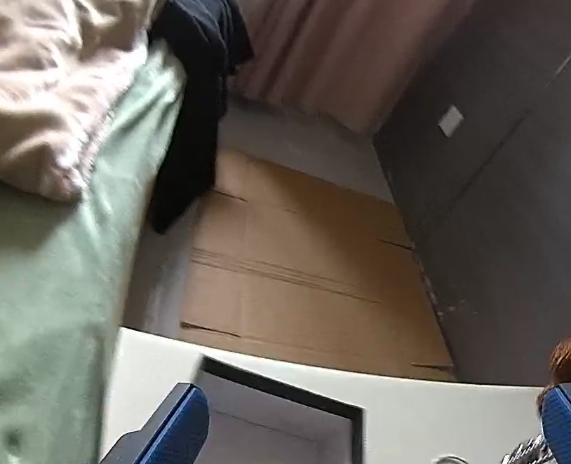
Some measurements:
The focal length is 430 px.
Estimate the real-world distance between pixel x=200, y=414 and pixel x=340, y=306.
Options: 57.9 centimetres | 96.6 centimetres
96.6 centimetres
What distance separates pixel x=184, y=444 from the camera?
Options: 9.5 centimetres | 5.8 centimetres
9.5 centimetres
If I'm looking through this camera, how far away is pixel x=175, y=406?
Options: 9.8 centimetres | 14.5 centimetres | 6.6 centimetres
9.8 centimetres
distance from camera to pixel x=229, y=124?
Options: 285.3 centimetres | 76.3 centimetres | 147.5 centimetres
147.5 centimetres
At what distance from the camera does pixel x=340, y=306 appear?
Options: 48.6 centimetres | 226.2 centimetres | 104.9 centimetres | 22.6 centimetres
104.9 centimetres
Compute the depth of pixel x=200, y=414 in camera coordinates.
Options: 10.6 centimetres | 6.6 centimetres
10.6 centimetres
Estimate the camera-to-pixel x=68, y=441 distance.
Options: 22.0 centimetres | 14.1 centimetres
22.0 centimetres
